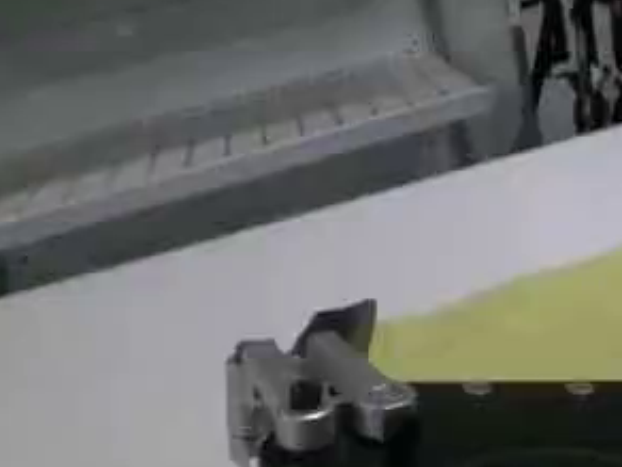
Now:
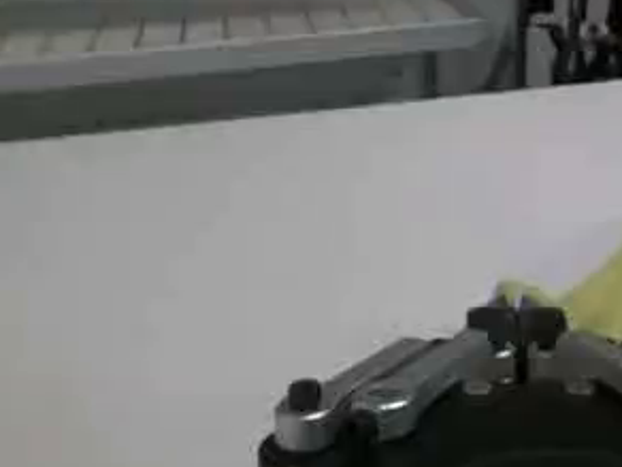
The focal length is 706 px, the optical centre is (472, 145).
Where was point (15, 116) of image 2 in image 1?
[97, 243]
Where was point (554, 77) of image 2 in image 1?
[578, 124]
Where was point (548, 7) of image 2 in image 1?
[564, 56]
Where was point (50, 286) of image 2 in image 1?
[114, 395]
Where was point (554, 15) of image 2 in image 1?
[570, 64]
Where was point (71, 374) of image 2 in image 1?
[131, 464]
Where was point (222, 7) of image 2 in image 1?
[261, 114]
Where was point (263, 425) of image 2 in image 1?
out of view
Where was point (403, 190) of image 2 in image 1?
[402, 267]
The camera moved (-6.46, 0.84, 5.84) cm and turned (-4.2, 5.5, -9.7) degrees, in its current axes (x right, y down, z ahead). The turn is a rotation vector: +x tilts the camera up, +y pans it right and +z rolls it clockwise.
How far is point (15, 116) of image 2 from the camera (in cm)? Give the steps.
Same point in image 1: (97, 243)
Lens distortion: small
With the camera's turn undone = (97, 243) rotated by (4.2, -5.5, 9.7) degrees = (0, 121)
Disparity in x = 0 − 15 = -15 px
Pixels from centre = 0 − 472 = -472 px
Depth = (focal length × move right − pixels from centre × move ahead) ÷ disparity = (706 × (-6.46) − (-472) × 5.84) ÷ (-15) = (-4560.76 − (-2756.48)) ÷ (-15) = -1804.28 ÷ (-15) = 120.3 cm
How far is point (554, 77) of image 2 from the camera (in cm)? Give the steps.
Same point in image 1: (578, 124)
Lens distortion: small
With the camera's turn undone = (578, 124) rotated by (4.2, -5.5, 9.7) degrees = (516, 85)
Disparity in x = 516 − 554 = -38 px
Pixels from centre = 516 − 472 = 44 px
Depth = (focal length × move right − pixels from centre × move ahead) ÷ disparity = (706 × (-6.46) − 44 × 5.84) ÷ (-38) = (-4560.76 − 256.96) ÷ (-38) = -4817.72 ÷ (-38) = 126.8 cm
